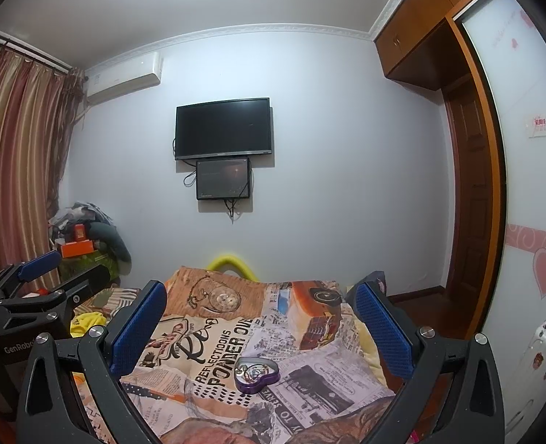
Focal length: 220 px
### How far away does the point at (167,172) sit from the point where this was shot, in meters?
1.61

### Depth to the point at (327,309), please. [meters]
0.82

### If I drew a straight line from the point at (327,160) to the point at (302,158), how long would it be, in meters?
0.19

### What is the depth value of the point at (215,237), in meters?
1.67

